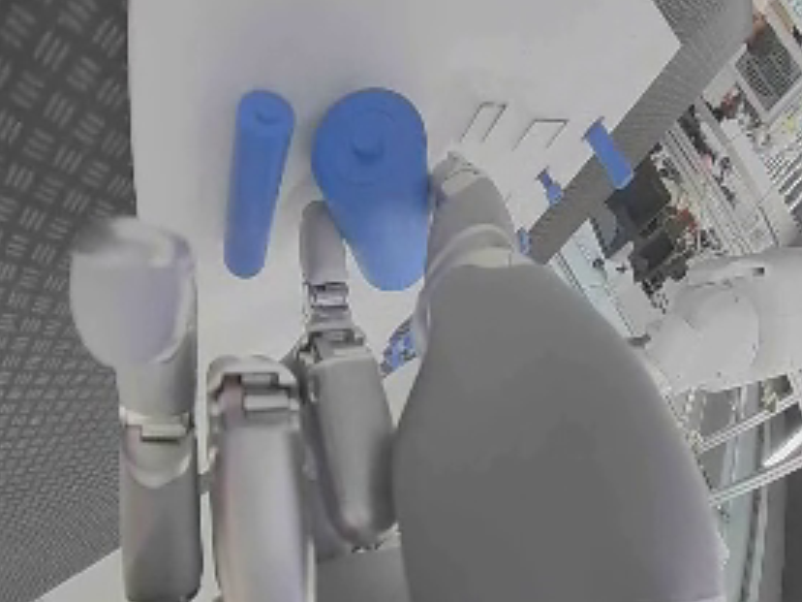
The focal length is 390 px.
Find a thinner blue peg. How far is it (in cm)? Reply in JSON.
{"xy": [257, 184], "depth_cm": 8.9}
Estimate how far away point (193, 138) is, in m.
0.083
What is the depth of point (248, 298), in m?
0.156
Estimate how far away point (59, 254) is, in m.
0.080
